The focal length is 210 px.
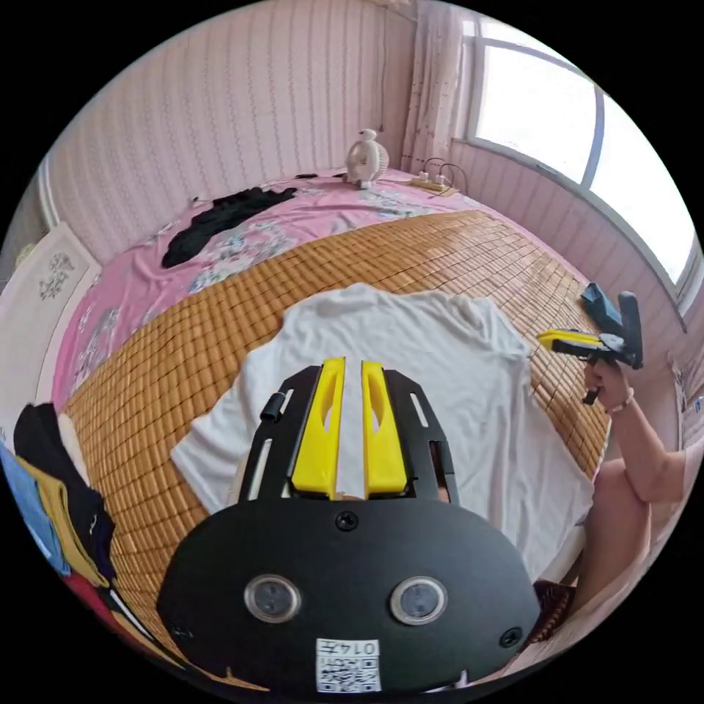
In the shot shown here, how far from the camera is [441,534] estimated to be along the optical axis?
0.134ft

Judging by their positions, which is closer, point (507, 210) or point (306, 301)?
point (306, 301)

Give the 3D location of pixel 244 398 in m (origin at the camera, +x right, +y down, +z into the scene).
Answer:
(-0.167, 0.059, 0.285)

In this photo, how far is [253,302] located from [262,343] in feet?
0.402

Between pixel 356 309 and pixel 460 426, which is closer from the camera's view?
pixel 460 426

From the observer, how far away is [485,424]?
0.271 metres

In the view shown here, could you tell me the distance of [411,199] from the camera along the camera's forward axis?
0.812 metres

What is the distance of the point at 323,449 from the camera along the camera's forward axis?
7.1 centimetres

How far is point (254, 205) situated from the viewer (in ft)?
2.313

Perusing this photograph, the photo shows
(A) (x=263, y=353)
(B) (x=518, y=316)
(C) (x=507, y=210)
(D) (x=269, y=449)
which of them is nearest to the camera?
(D) (x=269, y=449)

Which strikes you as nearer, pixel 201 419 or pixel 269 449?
pixel 269 449

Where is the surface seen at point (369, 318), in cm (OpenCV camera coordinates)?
(2.6, -7.5, 37.4)

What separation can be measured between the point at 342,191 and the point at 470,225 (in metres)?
0.629

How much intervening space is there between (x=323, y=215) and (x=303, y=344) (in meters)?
0.586

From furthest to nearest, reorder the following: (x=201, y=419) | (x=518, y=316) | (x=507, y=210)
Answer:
1. (x=507, y=210)
2. (x=518, y=316)
3. (x=201, y=419)

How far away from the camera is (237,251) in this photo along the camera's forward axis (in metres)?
0.533

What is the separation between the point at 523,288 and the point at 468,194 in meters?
1.590

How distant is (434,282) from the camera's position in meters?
0.444

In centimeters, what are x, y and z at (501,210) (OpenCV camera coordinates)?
(121.2, -122.4, 117.3)

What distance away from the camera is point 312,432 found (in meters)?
0.077

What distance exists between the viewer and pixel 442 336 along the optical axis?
1.165ft

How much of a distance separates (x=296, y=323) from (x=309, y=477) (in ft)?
1.076

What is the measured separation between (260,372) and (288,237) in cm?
47.6
